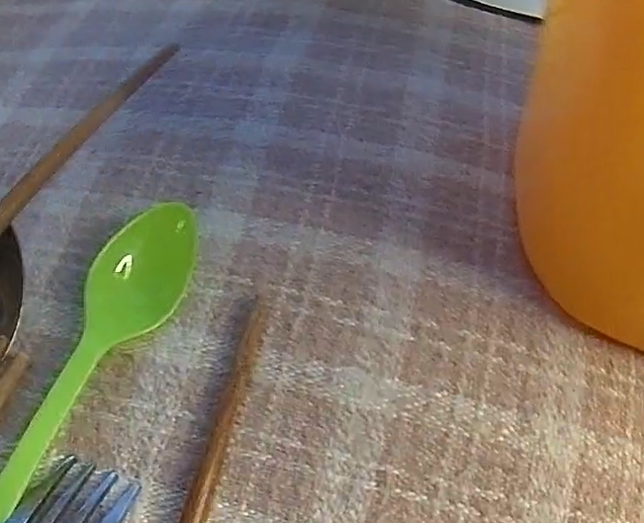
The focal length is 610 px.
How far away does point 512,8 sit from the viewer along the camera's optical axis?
0.252 metres

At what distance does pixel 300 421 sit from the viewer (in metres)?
0.137

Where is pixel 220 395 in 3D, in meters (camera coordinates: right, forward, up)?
(-0.024, 0.139, -0.031)

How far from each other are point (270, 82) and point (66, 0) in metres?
0.119

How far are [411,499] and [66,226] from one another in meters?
0.121

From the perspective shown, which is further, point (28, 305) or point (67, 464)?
point (28, 305)

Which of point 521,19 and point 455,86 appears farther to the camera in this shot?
point 521,19

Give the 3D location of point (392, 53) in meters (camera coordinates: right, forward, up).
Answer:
(0.029, 0.219, 0.079)

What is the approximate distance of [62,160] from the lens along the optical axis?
181 millimetres

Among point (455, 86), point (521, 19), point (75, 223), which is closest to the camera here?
point (75, 223)

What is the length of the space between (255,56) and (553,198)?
4.71 inches

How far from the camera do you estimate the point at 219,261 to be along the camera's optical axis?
16.1cm

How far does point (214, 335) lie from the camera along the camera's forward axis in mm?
149

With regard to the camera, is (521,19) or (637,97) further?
(521,19)

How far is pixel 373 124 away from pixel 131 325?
0.335 ft

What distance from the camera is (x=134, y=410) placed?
5.36 inches

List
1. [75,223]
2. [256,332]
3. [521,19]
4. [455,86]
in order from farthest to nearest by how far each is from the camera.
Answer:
[521,19] → [455,86] → [75,223] → [256,332]

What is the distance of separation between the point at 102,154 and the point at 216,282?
0.210 ft

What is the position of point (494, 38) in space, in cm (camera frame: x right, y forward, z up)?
(7.2, 23.3, 9.4)

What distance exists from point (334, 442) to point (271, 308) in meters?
0.038

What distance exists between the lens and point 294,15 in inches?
9.17

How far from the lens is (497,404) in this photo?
142 millimetres

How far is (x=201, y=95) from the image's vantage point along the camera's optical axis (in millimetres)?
202
